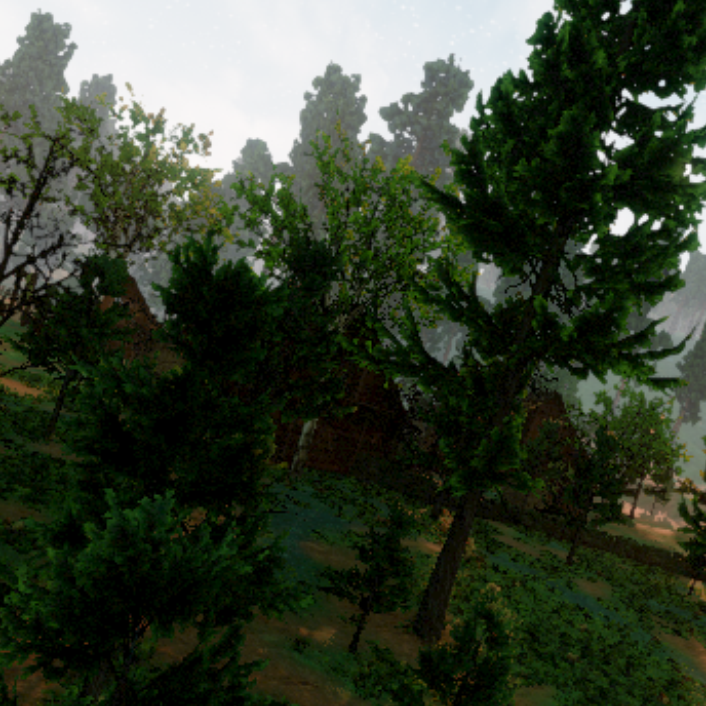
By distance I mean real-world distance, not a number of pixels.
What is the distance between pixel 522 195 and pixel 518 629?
12816mm

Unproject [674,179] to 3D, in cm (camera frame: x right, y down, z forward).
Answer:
(791, -425, 1547)

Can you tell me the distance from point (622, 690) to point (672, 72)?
16559 mm

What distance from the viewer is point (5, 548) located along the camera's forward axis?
13844mm

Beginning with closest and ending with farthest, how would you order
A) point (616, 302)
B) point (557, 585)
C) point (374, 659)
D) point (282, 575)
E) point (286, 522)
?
point (616, 302), point (374, 659), point (282, 575), point (286, 522), point (557, 585)

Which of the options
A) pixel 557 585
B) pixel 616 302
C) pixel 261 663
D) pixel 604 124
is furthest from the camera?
pixel 557 585

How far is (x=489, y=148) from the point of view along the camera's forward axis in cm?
1727

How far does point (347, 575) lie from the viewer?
14.6m

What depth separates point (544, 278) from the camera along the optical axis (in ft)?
55.8

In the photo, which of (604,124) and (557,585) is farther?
(557,585)

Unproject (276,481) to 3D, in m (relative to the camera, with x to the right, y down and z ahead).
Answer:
(-2.84, 5.10, 26.23)

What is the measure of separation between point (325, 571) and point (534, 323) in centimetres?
953

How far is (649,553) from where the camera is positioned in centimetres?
3417

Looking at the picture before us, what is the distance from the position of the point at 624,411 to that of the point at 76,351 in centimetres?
3319

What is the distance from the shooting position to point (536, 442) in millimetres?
39027

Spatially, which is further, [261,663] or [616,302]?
[616,302]

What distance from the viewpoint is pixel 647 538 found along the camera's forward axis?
145ft

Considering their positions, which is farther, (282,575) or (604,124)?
(282,575)

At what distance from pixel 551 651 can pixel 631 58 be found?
639 inches

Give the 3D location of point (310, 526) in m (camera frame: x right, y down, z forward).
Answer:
(-1.26, 5.72, 21.56)

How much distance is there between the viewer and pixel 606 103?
15.5 m

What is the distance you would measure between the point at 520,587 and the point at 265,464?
17.1 meters

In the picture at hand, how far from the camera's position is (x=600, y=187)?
1414cm
